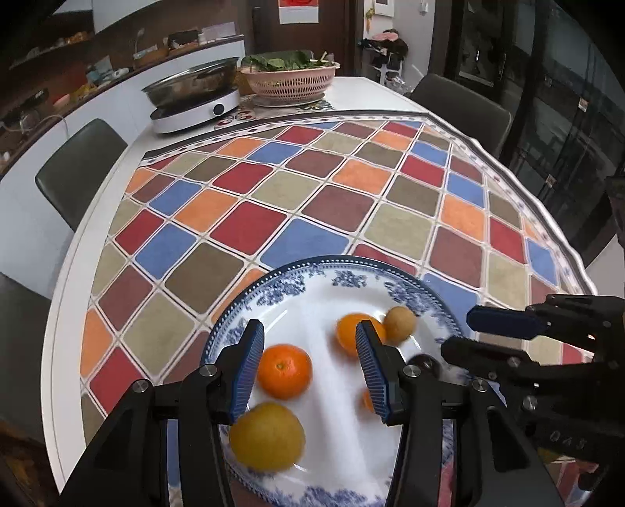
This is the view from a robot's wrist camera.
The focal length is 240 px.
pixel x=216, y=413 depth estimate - 2.5 in
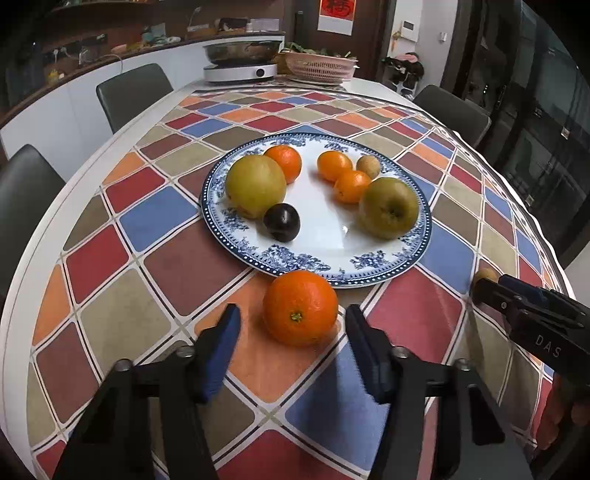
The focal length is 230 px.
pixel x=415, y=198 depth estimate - 6.1 in
